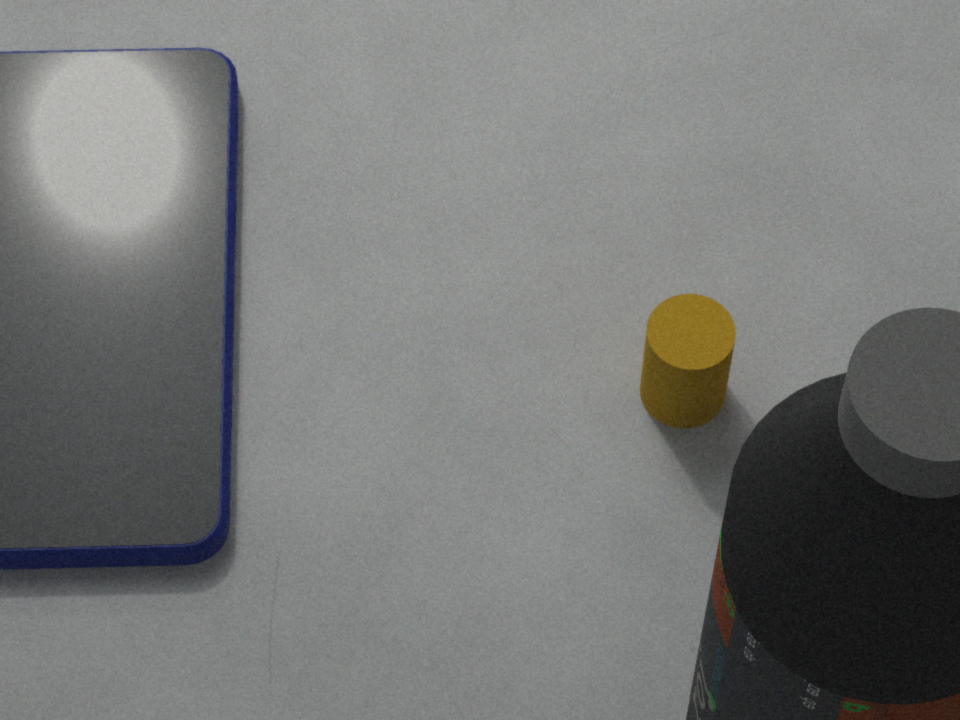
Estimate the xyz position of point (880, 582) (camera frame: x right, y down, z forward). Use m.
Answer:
(0.070, 0.039, 0.462)

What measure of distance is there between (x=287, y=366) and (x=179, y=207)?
4.9cm

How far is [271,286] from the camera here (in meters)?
0.639

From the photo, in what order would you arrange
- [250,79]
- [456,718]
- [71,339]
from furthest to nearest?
[250,79]
[71,339]
[456,718]

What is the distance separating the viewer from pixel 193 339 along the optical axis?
62.2cm

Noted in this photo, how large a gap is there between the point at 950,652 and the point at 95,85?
28.8 cm

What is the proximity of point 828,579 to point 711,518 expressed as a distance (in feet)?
0.466

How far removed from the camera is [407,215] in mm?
650

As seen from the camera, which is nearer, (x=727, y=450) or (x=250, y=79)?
(x=727, y=450)

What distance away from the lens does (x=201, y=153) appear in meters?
0.649

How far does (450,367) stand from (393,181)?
0.055m

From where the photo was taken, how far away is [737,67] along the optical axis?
674 mm

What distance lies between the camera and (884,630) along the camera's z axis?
18.36 inches

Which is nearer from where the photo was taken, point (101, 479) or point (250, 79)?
point (101, 479)

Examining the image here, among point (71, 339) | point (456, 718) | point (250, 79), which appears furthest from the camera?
point (250, 79)

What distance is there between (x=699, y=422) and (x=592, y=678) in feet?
0.228

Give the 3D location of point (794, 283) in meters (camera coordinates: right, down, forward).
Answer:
(0.076, -0.019, 0.641)

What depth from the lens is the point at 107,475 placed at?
0.603 meters

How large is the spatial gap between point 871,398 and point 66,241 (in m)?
0.256

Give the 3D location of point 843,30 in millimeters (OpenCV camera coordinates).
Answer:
(94, -85, 680)

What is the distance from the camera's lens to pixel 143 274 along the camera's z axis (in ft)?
2.070

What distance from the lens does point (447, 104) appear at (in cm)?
66.7
